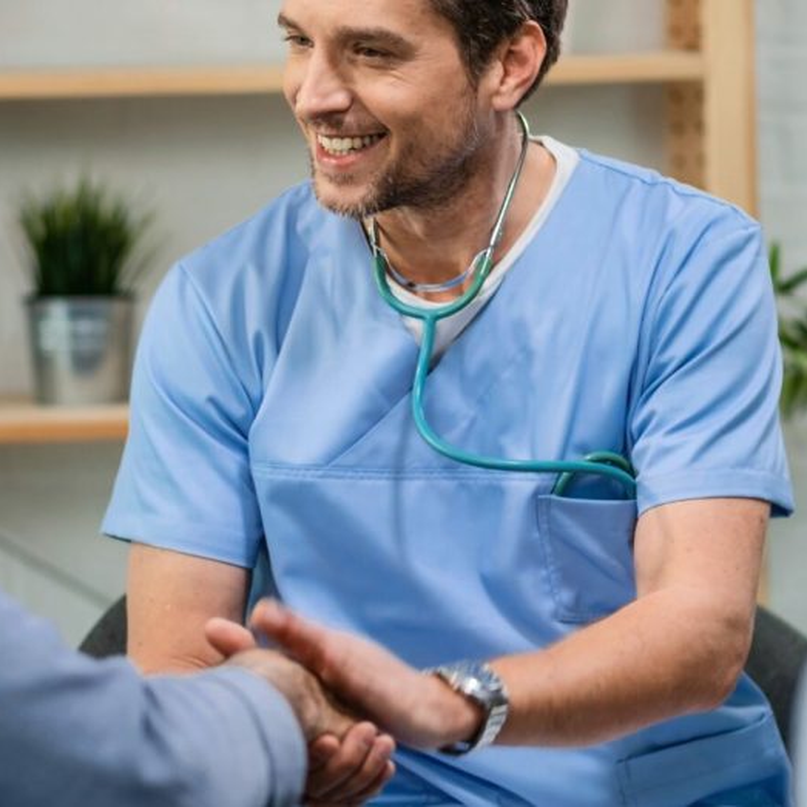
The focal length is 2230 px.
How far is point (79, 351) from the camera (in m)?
2.939
